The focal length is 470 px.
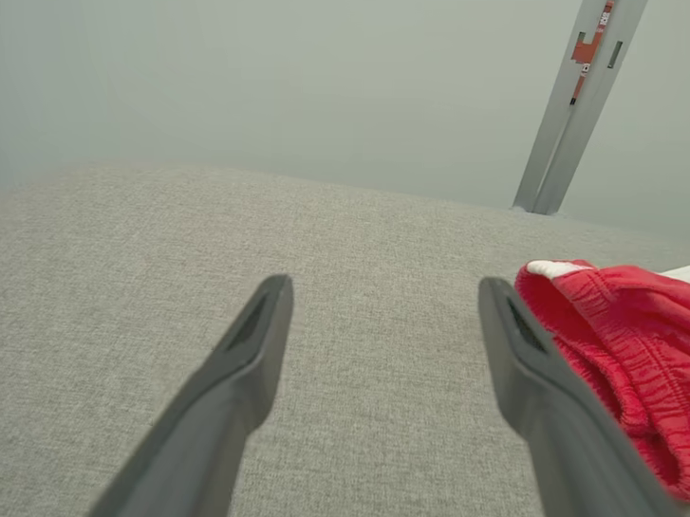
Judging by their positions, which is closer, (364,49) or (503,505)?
(503,505)

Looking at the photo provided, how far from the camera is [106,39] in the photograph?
2.241 feet

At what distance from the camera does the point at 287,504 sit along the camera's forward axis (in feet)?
0.589

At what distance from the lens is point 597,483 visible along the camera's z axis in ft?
0.205

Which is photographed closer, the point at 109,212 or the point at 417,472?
the point at 417,472

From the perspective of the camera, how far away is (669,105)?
0.631 m

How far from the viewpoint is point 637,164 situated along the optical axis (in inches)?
26.89

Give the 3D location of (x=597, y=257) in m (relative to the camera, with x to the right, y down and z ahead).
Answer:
(0.202, -0.001, 0.359)

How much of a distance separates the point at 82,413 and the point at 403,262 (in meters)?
0.206

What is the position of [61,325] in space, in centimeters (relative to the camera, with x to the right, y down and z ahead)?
(-15.0, 3.6, 24.8)

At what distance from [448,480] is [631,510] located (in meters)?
0.148

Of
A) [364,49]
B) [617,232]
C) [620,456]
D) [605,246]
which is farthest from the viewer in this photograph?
[364,49]

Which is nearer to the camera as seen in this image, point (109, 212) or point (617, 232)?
point (109, 212)

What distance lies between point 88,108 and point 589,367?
799 millimetres

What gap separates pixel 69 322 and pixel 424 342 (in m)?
0.192

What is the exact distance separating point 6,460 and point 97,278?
4.72 inches

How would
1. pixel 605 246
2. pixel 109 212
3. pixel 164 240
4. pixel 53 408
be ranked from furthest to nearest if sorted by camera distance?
1. pixel 605 246
2. pixel 109 212
3. pixel 164 240
4. pixel 53 408

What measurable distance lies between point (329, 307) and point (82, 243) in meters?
0.176

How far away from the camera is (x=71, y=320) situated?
25.2cm

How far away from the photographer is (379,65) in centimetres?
65.5

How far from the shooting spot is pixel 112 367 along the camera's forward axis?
0.227 metres

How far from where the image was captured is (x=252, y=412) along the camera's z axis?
80 mm

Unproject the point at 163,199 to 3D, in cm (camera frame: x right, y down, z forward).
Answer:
(-14.4, -4.7, 37.4)
